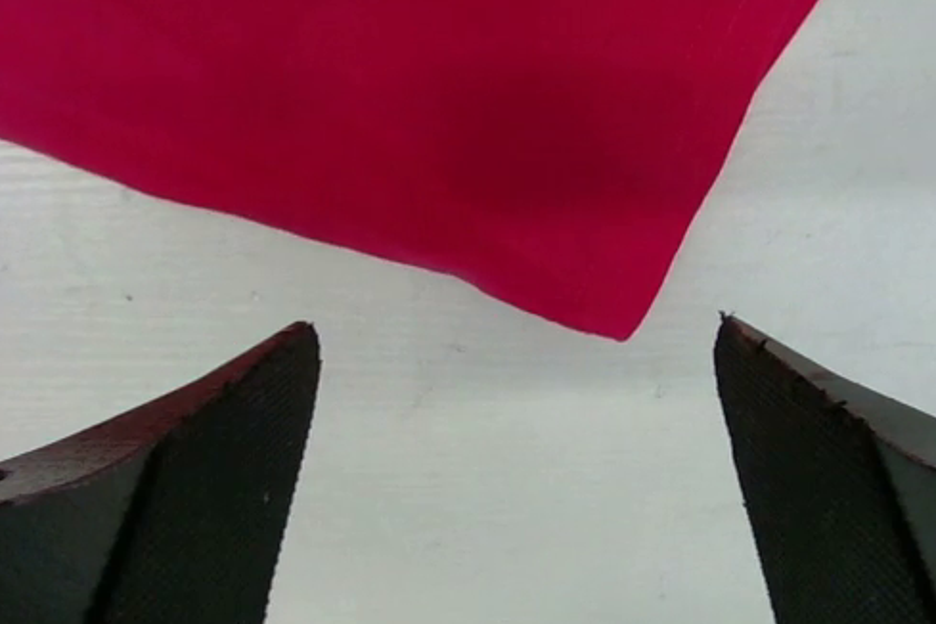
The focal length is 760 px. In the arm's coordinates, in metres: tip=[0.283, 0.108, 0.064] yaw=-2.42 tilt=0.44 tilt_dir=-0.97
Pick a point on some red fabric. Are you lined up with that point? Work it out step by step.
Red fabric: pixel (439, 16)
Going straight down, the gripper lands at: (507, 211)
Gap right in the image ≈ -0.015 m
Gap up in the image ≈ 0.051 m
Image right, in the arm's axes = (cos(yaw), sin(yaw)) = (cos(-2.42), sin(-2.42)) = (-0.751, -0.661)
Image up, in the arm's axes = (-sin(yaw), cos(yaw)) = (0.661, -0.751)
Move = gap right · image right + gap up · image up = -0.015 · (-0.751, -0.661) + 0.051 · (0.661, -0.751) = (0.045, -0.028) m
New position = tip + move = (0.283, 0.108) + (0.045, -0.028) = (0.328, 0.080) m
Length of the move = √(0.045² + (-0.028)²) = 0.053 m
Lined up (within 0.02 m)? 0.053 ≥ 0.02, so no
